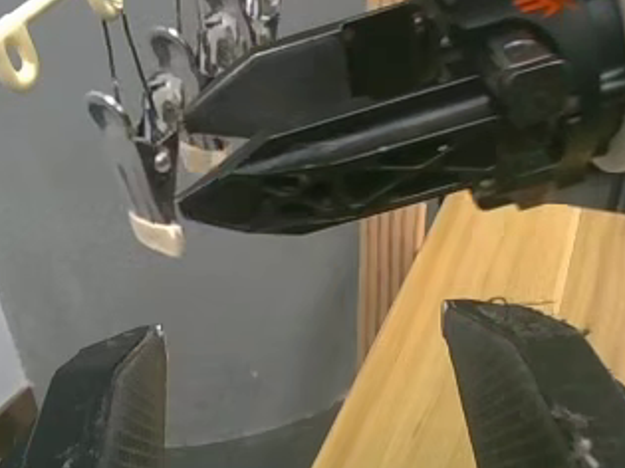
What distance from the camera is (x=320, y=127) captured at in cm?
17.2

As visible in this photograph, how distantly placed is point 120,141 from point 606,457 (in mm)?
142

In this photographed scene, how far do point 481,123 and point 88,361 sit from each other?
0.11 m

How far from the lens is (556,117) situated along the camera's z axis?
175 mm

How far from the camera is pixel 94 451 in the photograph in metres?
0.07

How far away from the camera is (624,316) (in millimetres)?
516

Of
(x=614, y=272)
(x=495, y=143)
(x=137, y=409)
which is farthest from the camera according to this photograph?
(x=614, y=272)

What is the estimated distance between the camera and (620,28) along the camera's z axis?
17.7 cm

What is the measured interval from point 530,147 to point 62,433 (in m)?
0.13

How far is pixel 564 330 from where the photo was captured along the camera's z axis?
0.286 feet

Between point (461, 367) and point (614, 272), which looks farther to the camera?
point (614, 272)

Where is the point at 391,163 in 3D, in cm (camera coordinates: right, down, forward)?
(1.7, -1.5, 16.9)

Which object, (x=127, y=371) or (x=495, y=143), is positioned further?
(x=495, y=143)

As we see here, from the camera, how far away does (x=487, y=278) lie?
545 mm

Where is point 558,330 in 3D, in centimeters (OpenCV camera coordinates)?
(2.7, 1.1, 8.7)

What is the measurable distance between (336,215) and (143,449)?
0.10m

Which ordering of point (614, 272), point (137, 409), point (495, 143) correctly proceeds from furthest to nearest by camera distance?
point (614, 272), point (495, 143), point (137, 409)

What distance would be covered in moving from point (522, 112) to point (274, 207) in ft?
0.18

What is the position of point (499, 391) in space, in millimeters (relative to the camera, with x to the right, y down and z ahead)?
(21, 17, 86)

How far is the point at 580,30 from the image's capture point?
17.6cm

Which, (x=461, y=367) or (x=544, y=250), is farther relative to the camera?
(x=544, y=250)

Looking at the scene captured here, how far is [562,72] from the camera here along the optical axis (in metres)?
0.17

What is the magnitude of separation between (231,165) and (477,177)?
2.17 inches
